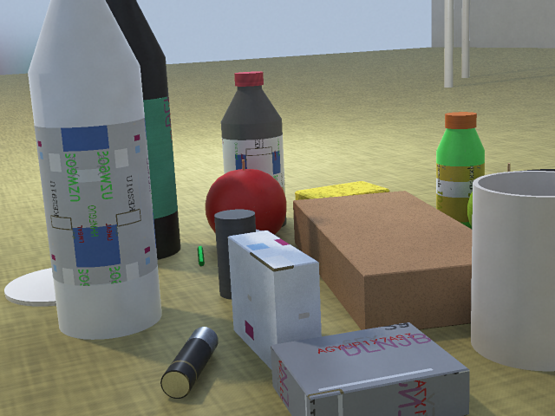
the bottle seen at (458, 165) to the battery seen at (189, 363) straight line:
380 mm
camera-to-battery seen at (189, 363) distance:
447 mm
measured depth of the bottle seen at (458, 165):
722 mm
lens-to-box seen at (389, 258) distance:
538 mm
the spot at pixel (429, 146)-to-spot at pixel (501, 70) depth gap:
1706 mm
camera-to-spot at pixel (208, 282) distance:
640 mm
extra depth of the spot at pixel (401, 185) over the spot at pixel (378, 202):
277 mm
